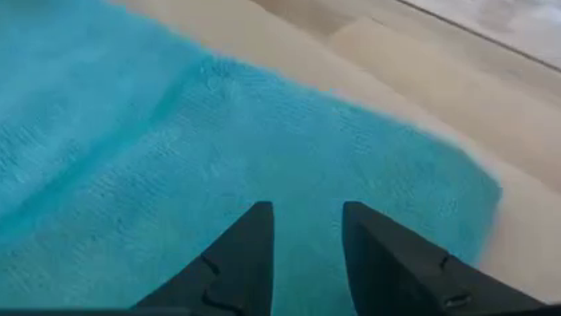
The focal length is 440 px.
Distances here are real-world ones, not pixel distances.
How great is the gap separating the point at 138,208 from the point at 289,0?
15.9cm

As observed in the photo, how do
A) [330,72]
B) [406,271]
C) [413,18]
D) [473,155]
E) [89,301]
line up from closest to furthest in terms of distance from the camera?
[406,271], [89,301], [473,155], [330,72], [413,18]

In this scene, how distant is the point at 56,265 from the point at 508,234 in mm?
147

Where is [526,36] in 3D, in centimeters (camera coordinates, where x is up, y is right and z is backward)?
(6.5, 13.1, -23.2)

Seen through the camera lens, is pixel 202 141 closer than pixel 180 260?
No

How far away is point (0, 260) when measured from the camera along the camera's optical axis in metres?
0.134

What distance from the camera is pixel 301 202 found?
0.145 metres

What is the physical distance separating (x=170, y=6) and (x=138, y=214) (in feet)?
0.476

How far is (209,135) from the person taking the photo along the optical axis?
0.164 m

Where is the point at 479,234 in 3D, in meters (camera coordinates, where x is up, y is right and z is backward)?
(-0.025, 0.064, -0.143)

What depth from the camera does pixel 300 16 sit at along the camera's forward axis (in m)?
0.238

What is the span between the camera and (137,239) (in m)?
0.138

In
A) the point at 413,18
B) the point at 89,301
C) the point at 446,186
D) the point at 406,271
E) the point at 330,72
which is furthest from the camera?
the point at 413,18

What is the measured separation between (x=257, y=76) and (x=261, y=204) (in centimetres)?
9.2

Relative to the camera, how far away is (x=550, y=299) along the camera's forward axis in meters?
0.136

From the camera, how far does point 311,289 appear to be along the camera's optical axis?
126mm

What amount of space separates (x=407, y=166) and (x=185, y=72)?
4.00 inches

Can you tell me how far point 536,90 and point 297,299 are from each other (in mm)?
155

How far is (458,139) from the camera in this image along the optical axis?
0.179 metres

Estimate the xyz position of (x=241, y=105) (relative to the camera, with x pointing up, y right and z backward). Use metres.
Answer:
(0.021, -0.016, -0.173)

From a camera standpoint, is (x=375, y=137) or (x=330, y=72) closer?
(x=375, y=137)

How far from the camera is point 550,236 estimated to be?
150 millimetres

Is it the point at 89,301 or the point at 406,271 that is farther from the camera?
the point at 89,301
